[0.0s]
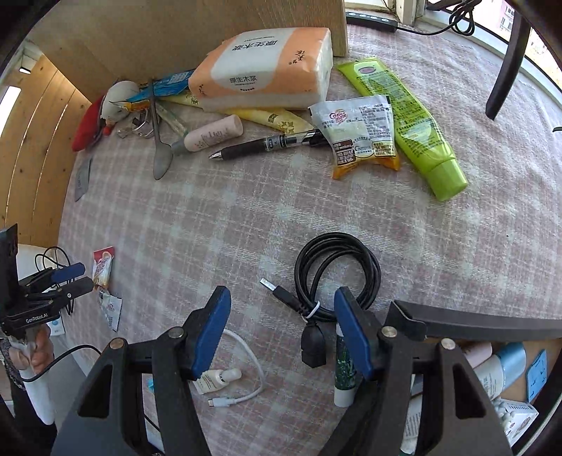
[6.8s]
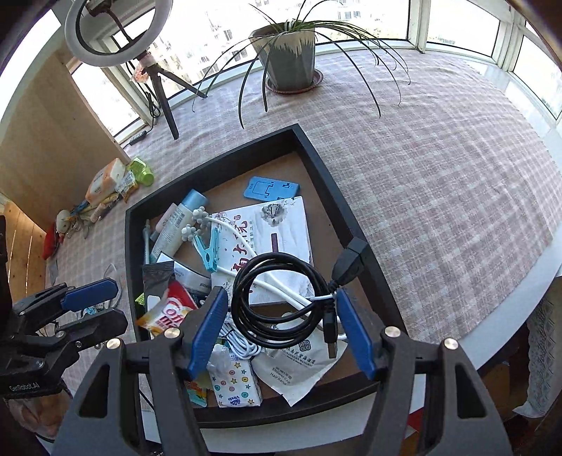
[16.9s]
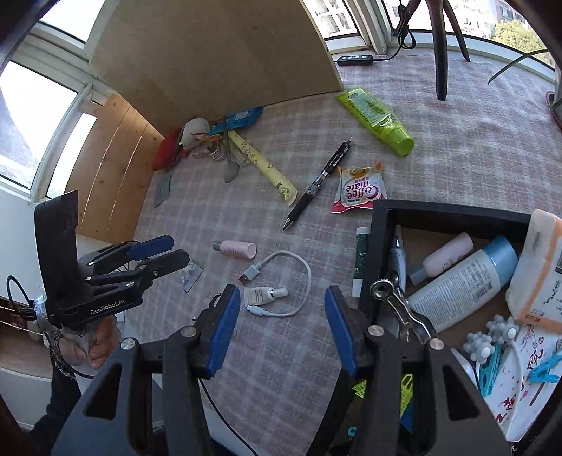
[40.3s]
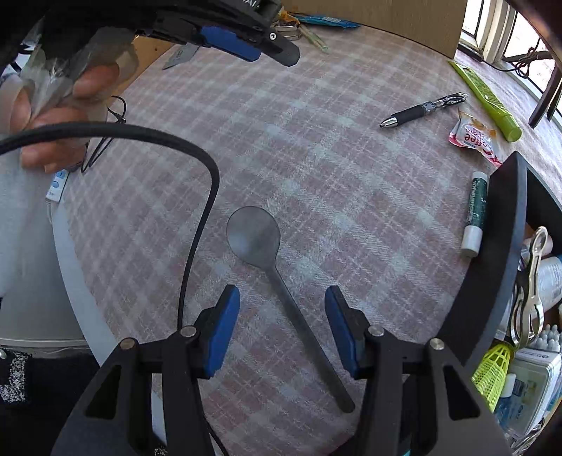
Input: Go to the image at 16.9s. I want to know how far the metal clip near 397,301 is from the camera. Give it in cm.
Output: The depth is 14.0 cm.
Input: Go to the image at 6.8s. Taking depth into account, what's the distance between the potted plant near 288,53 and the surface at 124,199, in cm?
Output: Roughly 44.1 cm.
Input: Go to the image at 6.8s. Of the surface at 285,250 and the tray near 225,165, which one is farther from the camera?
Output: The farther one is the tray near 225,165.
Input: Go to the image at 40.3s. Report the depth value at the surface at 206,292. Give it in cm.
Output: Around 15.3 cm.
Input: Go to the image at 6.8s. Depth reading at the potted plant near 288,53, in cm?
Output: Close to 29.0 cm.
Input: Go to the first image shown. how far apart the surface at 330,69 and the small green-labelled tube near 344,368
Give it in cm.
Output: My estimate is 22.9 cm.
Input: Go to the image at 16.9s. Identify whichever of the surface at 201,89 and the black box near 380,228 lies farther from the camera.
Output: The surface at 201,89 is the farther one.
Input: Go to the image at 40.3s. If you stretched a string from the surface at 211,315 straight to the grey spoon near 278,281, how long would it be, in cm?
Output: 6.4 cm
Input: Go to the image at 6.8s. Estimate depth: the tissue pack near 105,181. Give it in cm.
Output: Somewhere near 36.0 cm.
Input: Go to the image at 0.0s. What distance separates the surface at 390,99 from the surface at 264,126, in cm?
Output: Just about 10.8 cm.
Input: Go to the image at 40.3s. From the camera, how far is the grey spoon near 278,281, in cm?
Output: Looks like 14.4 cm.
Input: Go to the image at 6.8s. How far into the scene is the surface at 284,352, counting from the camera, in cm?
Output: Maybe 20.0 cm.
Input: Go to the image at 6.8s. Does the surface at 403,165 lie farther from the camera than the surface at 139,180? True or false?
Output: false
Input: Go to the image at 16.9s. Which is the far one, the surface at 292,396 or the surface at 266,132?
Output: The surface at 266,132 is more distant.
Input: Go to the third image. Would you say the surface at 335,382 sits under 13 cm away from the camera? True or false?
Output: false
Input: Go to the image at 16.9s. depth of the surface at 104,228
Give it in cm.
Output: The camera is 47.0 cm from the surface at 104,228.
